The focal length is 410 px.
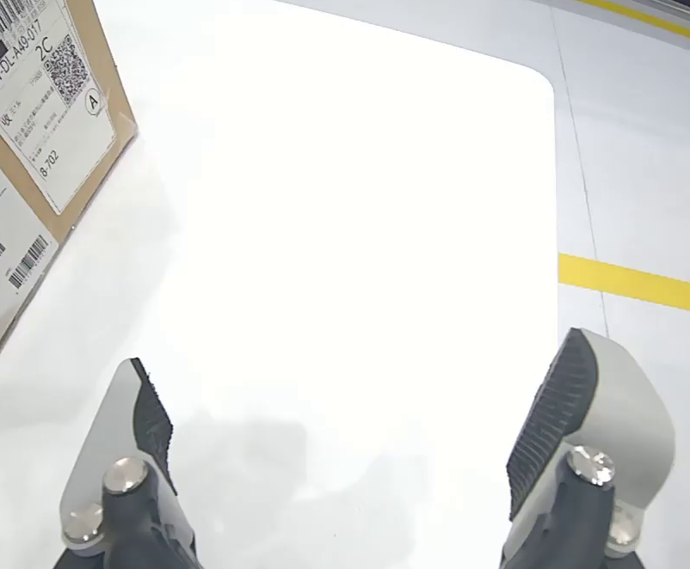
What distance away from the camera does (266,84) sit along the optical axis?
0.353 m

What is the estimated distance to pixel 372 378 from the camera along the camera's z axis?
0.238m

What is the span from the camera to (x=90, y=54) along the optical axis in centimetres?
25.5

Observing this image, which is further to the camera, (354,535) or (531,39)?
(531,39)

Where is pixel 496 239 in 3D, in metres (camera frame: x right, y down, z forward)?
(0.107, -0.030, 0.293)

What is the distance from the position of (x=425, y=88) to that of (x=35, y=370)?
34.9 centimetres

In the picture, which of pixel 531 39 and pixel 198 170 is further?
pixel 531 39

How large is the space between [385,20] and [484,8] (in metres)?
0.402

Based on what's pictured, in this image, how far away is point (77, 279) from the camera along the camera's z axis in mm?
258

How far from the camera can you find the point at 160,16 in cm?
38.8

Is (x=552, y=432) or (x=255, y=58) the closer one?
(x=552, y=432)

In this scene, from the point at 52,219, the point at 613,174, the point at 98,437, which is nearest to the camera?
the point at 98,437

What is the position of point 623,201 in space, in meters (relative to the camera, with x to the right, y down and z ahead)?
(0.781, -0.230, 1.124)

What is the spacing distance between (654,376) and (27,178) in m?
1.083

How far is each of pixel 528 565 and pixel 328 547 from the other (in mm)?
165

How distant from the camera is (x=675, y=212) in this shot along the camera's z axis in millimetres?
1123

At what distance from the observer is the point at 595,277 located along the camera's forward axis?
99.1 centimetres

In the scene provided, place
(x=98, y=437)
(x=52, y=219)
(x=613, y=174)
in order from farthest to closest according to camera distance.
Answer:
(x=613, y=174) > (x=52, y=219) > (x=98, y=437)

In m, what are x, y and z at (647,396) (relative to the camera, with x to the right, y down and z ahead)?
(0.059, 0.022, 0.076)

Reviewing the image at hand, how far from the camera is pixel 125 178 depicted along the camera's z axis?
298 millimetres

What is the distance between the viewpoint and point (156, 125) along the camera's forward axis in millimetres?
323

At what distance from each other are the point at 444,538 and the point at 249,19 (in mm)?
443

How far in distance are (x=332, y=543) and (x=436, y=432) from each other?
0.254 feet
